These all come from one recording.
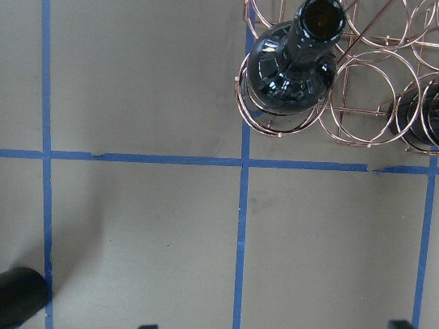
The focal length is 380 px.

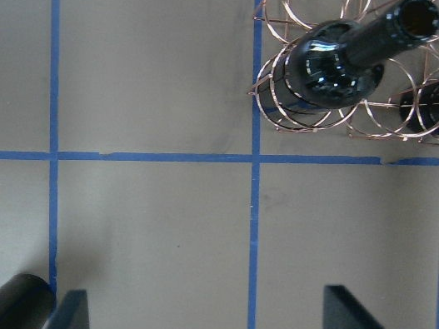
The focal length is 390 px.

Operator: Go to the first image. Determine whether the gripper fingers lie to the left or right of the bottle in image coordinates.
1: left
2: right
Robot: 1
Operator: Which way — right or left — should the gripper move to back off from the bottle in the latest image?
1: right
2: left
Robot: 2
